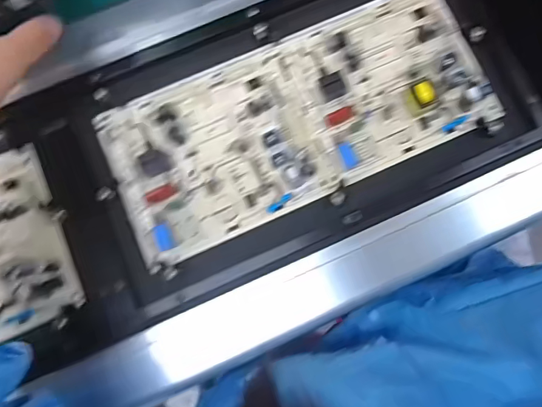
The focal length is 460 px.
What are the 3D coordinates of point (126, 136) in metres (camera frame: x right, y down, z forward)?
(-0.108, -0.052, 0.372)

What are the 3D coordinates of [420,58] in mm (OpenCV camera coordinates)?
(119, -115, 343)

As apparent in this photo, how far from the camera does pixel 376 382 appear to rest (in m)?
0.251

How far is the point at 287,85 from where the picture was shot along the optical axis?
1.178 ft

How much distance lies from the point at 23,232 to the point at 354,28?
0.969ft

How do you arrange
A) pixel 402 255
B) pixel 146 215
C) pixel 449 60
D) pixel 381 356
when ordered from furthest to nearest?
1. pixel 402 255
2. pixel 146 215
3. pixel 449 60
4. pixel 381 356

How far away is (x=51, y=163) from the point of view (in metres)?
0.373

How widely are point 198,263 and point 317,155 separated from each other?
0.389 ft

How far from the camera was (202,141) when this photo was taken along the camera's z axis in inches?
14.25

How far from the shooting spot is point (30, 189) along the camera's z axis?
37.4cm

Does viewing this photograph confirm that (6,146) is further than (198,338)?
No

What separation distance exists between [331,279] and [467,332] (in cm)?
41.4

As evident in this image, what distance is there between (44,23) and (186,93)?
100 millimetres

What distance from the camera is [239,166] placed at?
1.163ft

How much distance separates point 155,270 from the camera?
1.140 ft

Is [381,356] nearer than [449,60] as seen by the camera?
Yes

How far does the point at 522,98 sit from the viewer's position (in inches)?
12.70

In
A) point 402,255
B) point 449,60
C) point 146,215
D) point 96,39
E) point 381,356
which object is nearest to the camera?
point 381,356

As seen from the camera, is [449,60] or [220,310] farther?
[220,310]

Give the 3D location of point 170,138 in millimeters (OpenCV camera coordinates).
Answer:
(-73, -50, 360)

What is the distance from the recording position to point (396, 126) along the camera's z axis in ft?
1.126

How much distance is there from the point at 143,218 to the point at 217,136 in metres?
0.082

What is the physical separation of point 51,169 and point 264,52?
0.606ft
